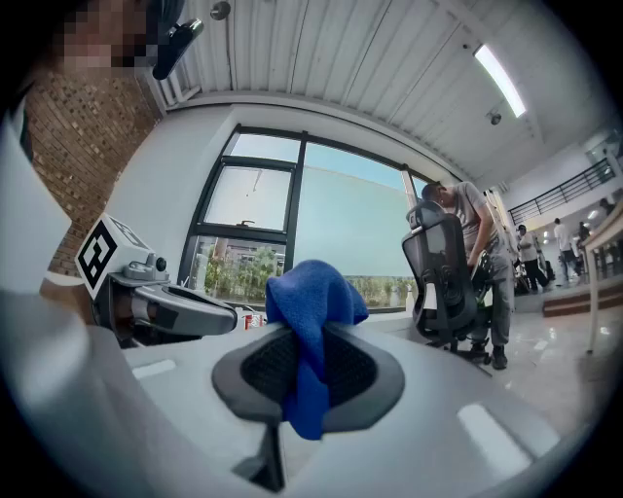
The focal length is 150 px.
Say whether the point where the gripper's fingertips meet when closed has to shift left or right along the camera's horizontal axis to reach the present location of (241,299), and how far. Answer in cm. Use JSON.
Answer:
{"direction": "left", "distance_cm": 60.9}

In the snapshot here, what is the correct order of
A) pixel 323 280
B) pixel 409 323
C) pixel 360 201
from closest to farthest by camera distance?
pixel 323 280 → pixel 409 323 → pixel 360 201

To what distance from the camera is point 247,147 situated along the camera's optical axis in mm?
1509

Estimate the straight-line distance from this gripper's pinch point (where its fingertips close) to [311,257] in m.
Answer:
1.272

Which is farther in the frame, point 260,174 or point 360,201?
point 360,201

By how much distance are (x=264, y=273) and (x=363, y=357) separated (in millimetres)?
1291

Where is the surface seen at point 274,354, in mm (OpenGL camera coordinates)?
(-23, -62, -74)

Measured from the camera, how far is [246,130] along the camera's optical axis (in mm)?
1549

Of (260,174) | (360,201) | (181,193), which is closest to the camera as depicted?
(181,193)

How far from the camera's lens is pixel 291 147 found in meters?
1.644

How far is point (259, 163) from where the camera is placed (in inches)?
55.71

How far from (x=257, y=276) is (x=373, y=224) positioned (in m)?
1.386

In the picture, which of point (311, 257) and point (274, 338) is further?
point (311, 257)

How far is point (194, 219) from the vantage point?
1.102 meters

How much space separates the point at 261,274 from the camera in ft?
4.091

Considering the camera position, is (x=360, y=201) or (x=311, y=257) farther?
(x=360, y=201)

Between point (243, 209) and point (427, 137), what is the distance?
9.769 feet

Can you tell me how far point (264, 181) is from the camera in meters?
1.437

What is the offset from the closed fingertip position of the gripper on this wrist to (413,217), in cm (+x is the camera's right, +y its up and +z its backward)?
(67.6, 26.5, -75.3)

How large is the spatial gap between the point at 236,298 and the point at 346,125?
239.8 centimetres

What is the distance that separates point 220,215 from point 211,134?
0.873 metres

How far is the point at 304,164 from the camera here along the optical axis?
160.2 cm

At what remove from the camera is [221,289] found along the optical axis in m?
1.138

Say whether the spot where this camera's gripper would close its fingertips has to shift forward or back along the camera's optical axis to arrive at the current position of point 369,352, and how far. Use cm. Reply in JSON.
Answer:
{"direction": "back", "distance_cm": 4.7}

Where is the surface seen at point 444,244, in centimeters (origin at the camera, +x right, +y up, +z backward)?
(74.2, 2.4, -66.6)

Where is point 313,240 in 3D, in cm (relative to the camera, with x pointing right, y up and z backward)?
(0.6, 8.0, -142.5)

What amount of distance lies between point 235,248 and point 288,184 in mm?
861
